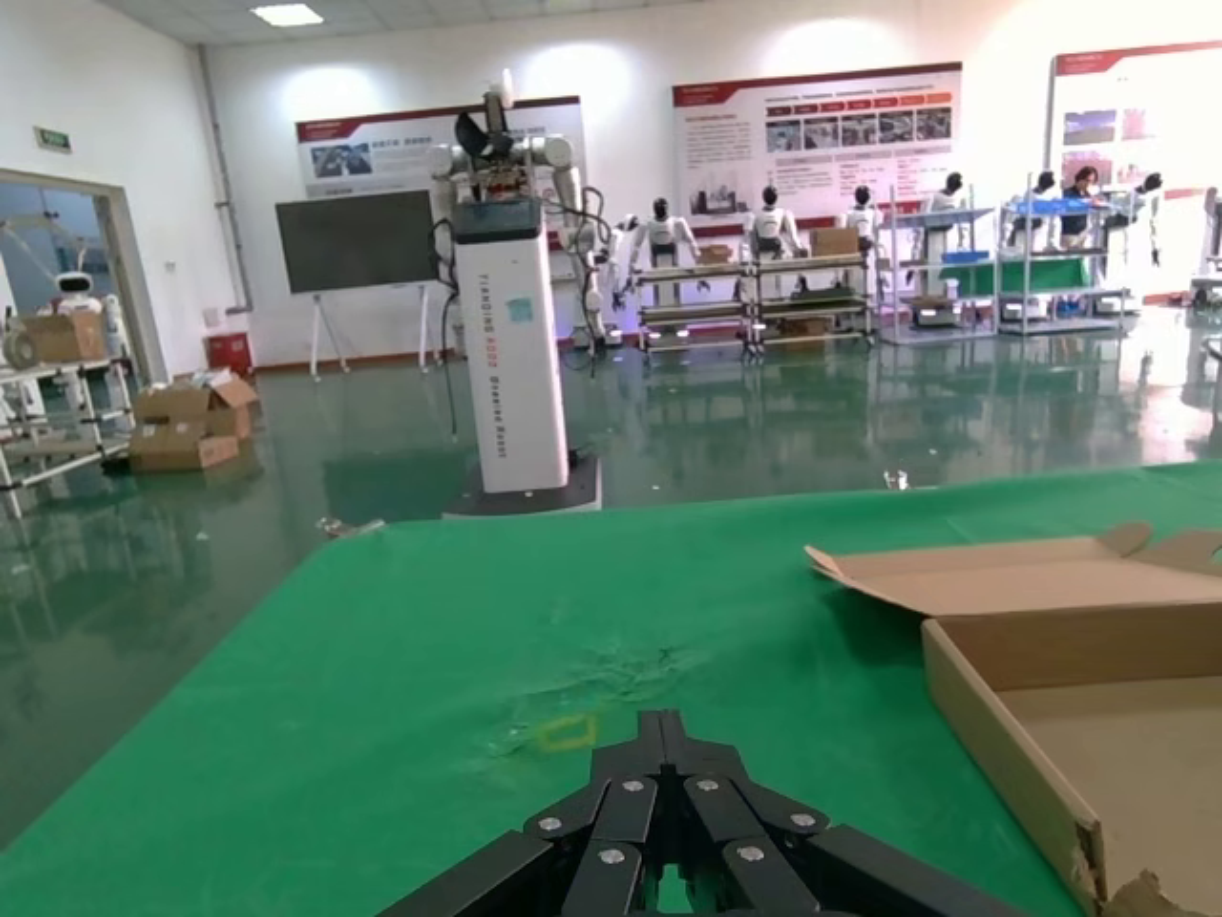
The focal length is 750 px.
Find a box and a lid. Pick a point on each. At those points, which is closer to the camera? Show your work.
Box: pixel (65, 339), depth: about 450.6 cm
Lid: pixel (1110, 572), depth: about 63.4 cm
Compare the depths: 63.4 < 450.6
Closer: lid
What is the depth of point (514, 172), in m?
2.59
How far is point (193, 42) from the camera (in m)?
6.44
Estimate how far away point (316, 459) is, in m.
4.31
